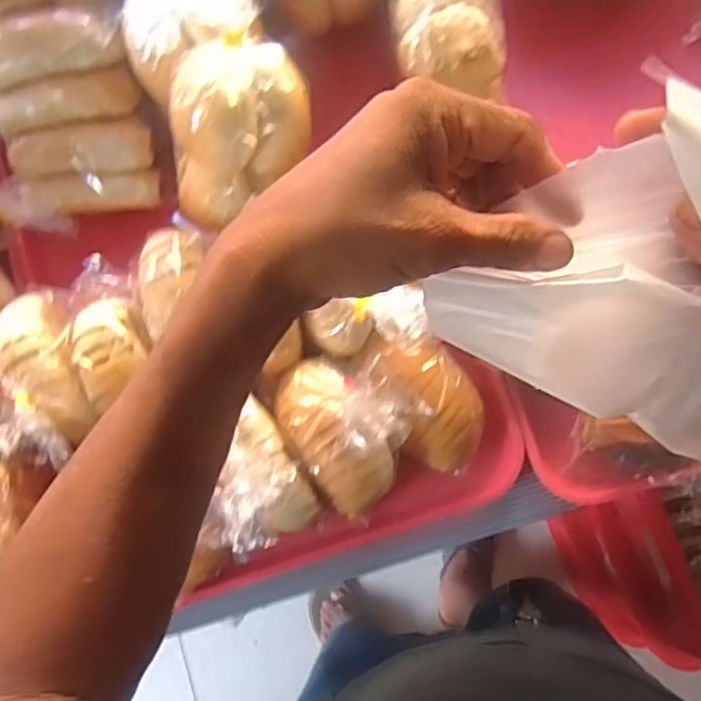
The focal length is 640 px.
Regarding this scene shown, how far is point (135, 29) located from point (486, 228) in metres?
0.429

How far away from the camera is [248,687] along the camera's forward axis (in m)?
1.214

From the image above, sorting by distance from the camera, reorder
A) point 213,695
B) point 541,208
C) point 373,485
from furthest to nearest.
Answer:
point 213,695, point 373,485, point 541,208

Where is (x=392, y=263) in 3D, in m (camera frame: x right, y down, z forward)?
(0.016, -0.032, 0.247)

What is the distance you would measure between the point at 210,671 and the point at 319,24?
1.144 meters

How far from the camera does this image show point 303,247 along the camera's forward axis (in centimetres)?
24.0

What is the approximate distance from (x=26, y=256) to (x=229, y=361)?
1.553 feet

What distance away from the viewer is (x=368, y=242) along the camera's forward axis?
0.795 feet

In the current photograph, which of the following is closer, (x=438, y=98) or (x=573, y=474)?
(x=438, y=98)

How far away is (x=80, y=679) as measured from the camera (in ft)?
0.810

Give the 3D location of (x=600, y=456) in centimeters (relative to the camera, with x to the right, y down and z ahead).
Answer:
(22.6, 9.7, 56.7)

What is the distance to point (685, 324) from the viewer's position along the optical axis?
0.261 m

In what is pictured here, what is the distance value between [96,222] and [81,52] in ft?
0.465

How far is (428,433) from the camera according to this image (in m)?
0.540

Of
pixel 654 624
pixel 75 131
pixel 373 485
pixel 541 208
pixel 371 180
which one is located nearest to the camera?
pixel 371 180

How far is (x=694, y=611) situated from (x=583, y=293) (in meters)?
0.690

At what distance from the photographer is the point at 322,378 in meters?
0.523

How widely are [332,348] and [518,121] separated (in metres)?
0.316

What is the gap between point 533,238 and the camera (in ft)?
0.851

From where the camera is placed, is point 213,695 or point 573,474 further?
point 213,695

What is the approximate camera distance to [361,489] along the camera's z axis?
1.716 feet

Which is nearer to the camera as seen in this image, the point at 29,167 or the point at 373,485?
the point at 373,485

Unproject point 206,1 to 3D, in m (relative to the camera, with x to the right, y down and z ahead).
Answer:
(-0.115, -0.274, 0.549)
